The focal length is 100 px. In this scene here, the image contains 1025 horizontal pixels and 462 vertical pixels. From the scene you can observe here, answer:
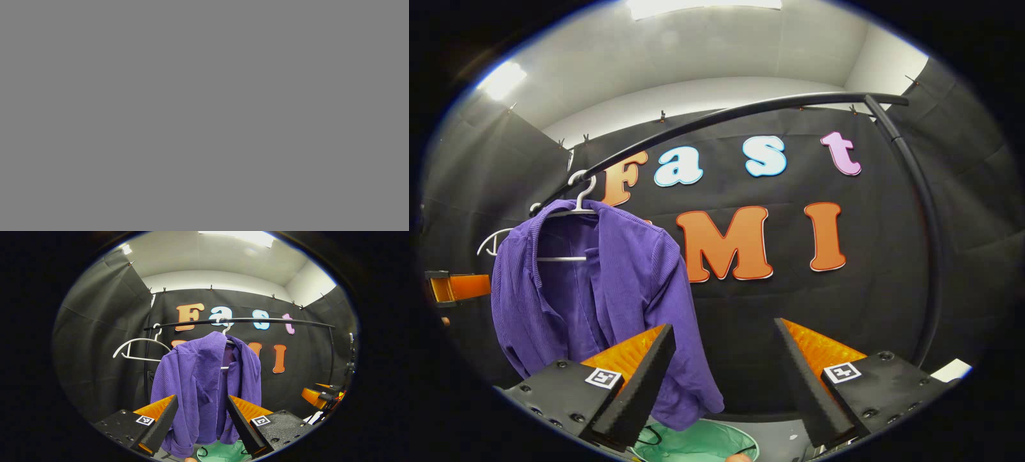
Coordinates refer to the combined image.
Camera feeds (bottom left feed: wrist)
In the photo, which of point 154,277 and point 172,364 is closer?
point 172,364

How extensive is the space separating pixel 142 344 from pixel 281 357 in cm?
132.4

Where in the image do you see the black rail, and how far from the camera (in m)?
[272, 321], 0.282 m

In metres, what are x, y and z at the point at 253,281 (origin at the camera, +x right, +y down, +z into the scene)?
(1.077, -1.645, 1.574)

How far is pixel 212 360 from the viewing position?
9.97 inches

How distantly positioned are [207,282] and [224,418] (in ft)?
7.195

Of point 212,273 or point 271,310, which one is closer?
point 271,310

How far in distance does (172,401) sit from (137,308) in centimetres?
97.6

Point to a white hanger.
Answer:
(223, 333)

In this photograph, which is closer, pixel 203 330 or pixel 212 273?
pixel 203 330

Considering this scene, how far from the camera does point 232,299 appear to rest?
927mm

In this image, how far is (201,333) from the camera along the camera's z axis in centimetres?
89.7

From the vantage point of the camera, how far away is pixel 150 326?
938 millimetres

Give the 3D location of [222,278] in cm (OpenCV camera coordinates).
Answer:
(38.4, -163.7, 163.5)

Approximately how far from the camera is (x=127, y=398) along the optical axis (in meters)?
0.519

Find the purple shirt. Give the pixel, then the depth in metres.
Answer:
(205,384), 0.251 metres

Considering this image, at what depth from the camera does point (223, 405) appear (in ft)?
1.025

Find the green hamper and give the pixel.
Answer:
(223,453)

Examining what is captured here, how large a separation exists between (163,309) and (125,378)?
0.842 meters

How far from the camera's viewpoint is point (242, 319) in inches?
12.53

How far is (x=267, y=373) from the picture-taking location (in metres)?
0.748
